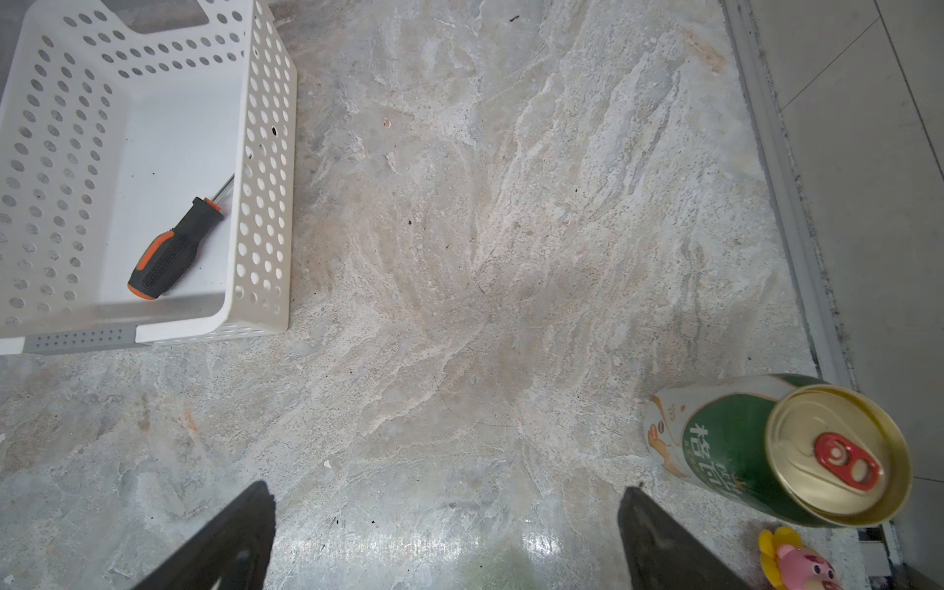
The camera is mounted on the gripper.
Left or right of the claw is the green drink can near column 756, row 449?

Right.

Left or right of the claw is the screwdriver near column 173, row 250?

Left.

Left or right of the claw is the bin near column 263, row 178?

Left.

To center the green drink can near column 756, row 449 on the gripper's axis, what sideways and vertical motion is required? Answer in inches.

Right: 5.2 inches, down: 1.1 inches.

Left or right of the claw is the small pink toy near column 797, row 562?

Right.

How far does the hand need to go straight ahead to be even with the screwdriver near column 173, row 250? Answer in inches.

Approx. 9.2 inches.

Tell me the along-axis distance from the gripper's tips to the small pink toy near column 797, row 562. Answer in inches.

Approx. 2.3 inches.

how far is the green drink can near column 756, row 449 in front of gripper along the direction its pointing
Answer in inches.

Approx. 1.6 inches.

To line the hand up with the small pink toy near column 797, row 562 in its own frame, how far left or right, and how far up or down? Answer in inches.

Right: 8.7 inches, down: 5.7 inches.

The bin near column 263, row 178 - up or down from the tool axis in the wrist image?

Up.

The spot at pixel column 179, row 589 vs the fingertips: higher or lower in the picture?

Lower.

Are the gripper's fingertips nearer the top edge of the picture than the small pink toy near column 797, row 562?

Yes.

